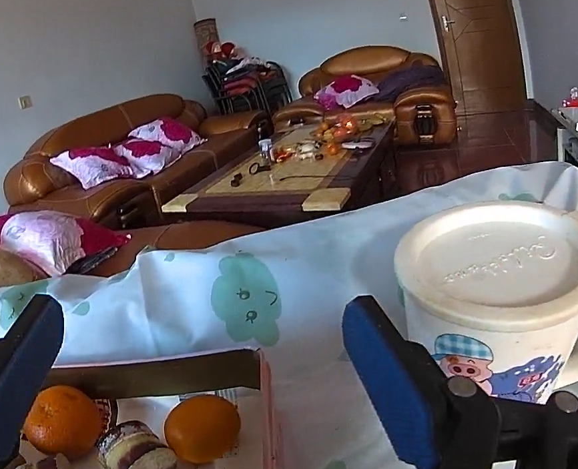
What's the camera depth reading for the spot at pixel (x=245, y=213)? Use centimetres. 153cm
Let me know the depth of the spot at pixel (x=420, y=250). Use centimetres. 18cm
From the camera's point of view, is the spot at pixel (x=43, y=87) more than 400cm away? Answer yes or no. no
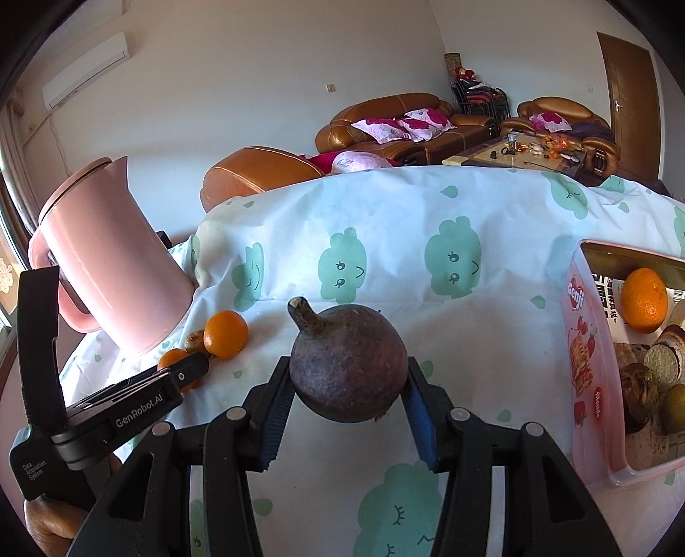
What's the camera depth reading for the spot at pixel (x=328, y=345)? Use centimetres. 9cm
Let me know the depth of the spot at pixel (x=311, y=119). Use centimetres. 214cm
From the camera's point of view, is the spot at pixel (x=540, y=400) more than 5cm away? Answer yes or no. yes
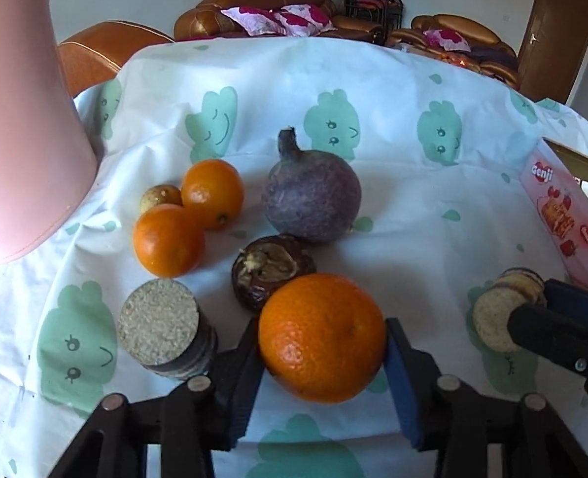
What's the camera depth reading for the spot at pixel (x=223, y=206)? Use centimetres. 15cm
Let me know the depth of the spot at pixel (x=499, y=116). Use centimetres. 22cm
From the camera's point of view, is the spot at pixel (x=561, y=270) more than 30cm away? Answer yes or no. no
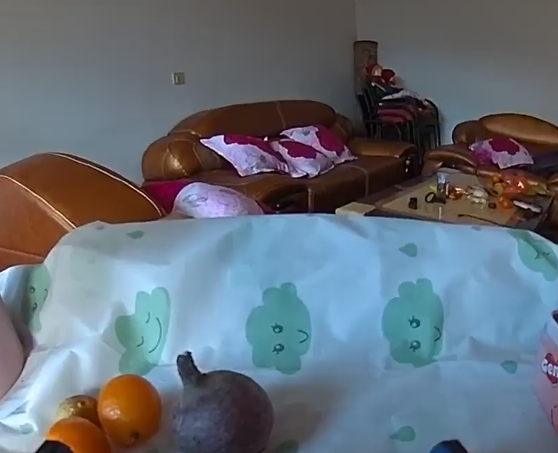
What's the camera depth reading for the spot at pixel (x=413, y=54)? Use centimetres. 418cm
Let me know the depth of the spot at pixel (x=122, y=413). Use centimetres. 19cm
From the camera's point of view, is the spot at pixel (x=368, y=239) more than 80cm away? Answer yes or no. no
